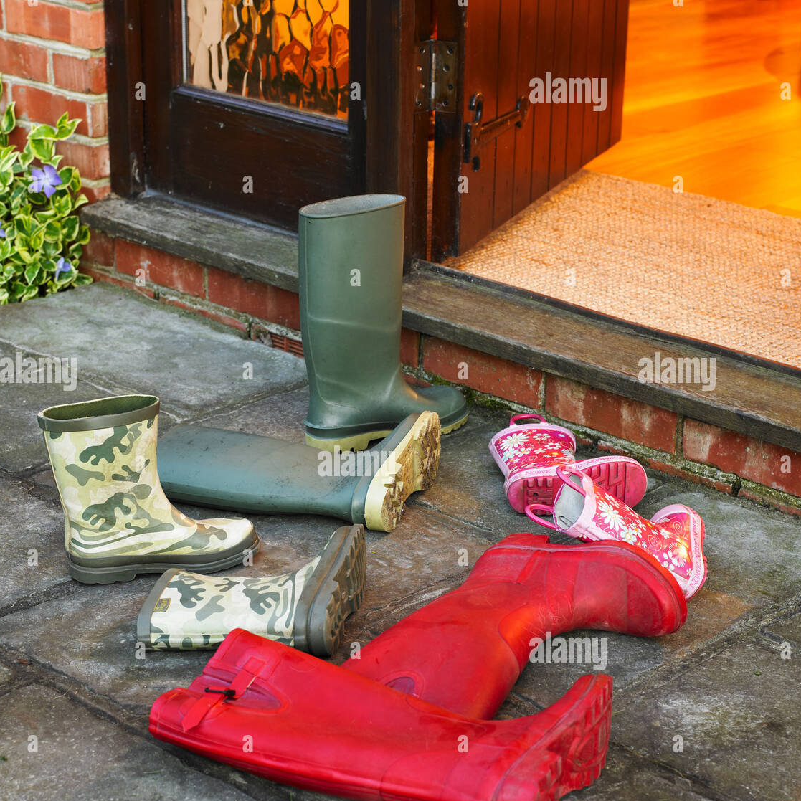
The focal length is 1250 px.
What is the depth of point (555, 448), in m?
2.48
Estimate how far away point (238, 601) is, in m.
2.01
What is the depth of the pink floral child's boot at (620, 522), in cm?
225.0
